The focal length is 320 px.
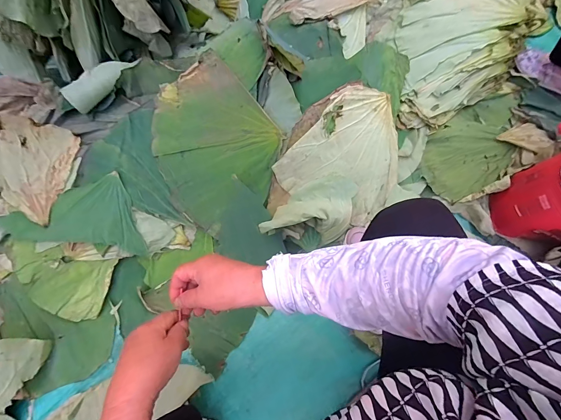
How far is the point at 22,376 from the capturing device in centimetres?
67.4

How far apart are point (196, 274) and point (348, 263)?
0.555ft

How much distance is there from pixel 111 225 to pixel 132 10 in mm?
491

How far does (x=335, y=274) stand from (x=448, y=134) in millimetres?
672

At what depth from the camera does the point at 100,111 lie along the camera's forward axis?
33.26 inches

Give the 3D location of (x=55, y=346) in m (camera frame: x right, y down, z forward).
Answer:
(-0.490, 0.299, 0.712)

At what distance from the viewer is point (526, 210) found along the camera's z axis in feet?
2.176

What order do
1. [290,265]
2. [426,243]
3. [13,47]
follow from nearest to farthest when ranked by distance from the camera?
[426,243] < [290,265] < [13,47]

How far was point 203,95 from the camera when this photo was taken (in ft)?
2.359

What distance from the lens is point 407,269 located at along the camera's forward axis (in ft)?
0.898

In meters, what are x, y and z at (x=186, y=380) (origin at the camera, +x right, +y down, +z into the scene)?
(-0.181, 0.333, 0.619)

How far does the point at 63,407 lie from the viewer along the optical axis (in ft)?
2.305

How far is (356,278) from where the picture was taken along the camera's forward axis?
0.293m

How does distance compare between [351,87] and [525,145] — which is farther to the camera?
[525,145]

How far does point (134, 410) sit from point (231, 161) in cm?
52.9

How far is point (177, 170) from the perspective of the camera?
75.7cm

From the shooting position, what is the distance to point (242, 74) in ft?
2.244

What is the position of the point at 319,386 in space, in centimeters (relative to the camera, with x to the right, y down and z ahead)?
(8.7, 38.7, 67.6)

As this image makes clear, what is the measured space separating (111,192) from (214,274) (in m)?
0.513

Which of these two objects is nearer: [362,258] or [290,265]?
[362,258]

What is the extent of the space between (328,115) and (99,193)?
53.7 centimetres

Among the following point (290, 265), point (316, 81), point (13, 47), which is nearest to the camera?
point (290, 265)
